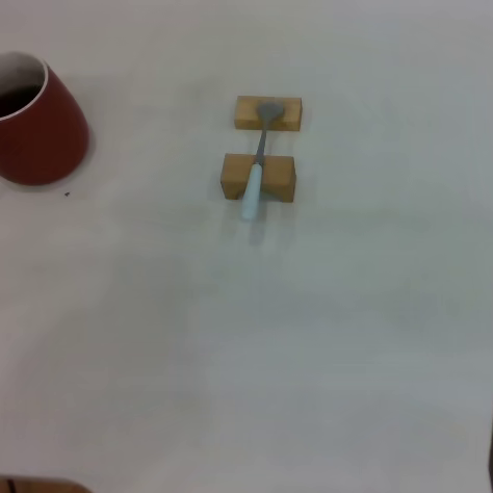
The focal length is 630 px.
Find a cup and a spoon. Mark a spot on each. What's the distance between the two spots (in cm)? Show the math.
Cup: pixel (45, 135), depth ~ 53.0 cm
Spoon: pixel (268, 111), depth ~ 59.4 cm
Gap across the image ~ 18.3 cm
Depth gap = 59.4 - 53.0 = 6.4 cm
Straight-line distance = sqrt(gap across the image**2 + depth gap**2) = sqrt(18.3**2 + 6.4**2) = 19.4 cm
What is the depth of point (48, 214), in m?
0.554
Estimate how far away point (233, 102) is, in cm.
61.7
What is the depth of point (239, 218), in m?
0.550
